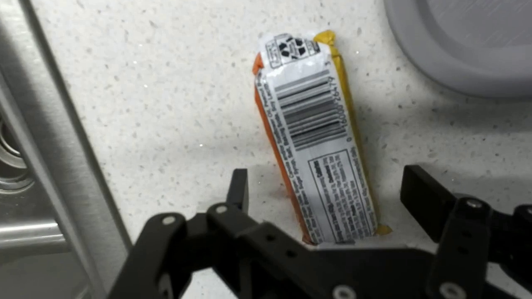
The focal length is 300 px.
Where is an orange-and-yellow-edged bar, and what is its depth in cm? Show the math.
Location: (316, 141)
Edge pixels: (273, 150), (356, 127)
Span in the image = sqrt((356 - 273)**2 + (150 - 127)**2) = 86 px
True span ~ 4.0 cm
Depth = focal length * true span / span in the image = 300 * 4.0 / 86 = 14.0 cm
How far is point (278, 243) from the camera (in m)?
0.09
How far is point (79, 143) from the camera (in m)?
0.18
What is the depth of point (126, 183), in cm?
18.7
